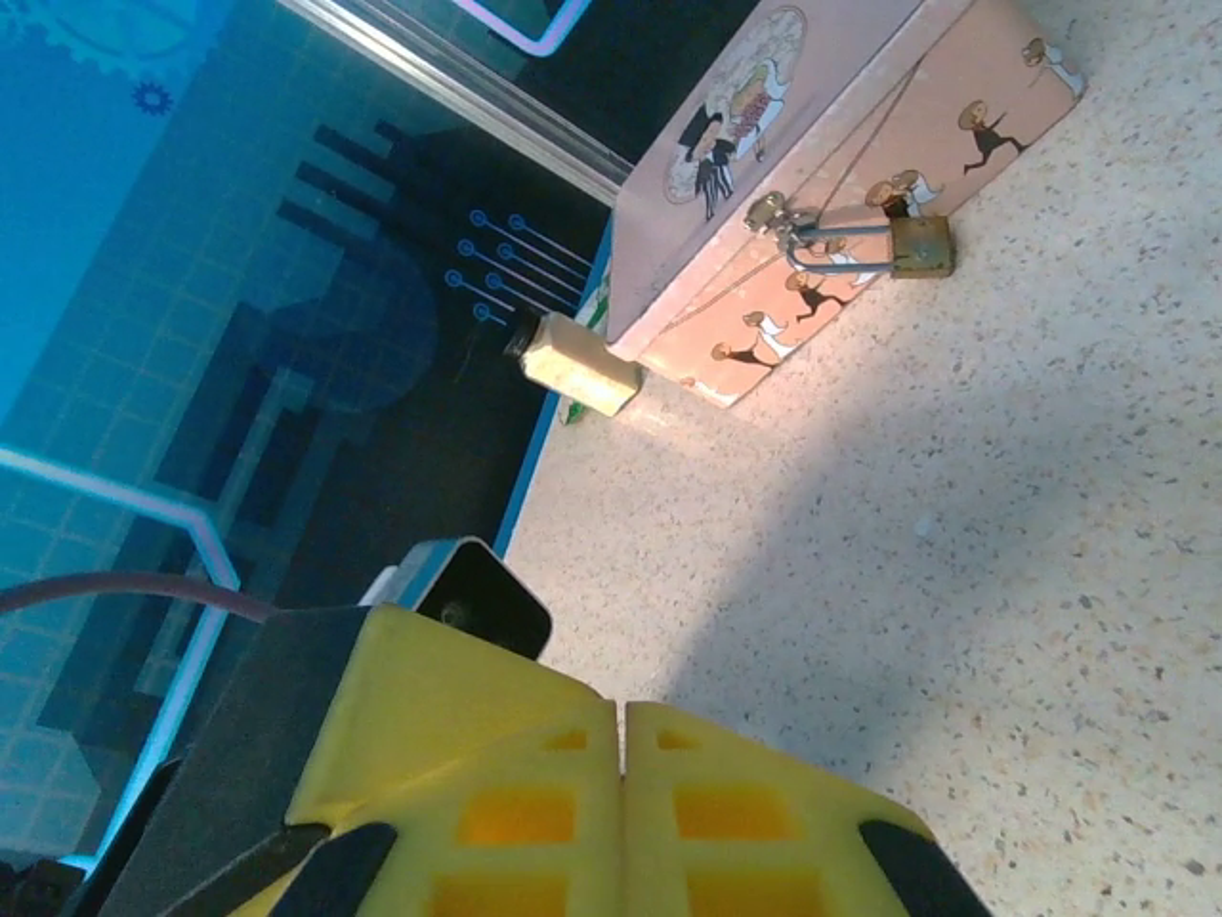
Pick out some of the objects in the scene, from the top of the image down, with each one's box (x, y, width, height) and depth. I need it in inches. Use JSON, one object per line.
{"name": "pink box", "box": [607, 0, 478, 407], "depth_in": 12.4}
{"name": "brass padlock", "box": [745, 191, 210, 88], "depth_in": 13.2}
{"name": "small cream bottle", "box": [504, 313, 138, 103], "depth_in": 21.5}

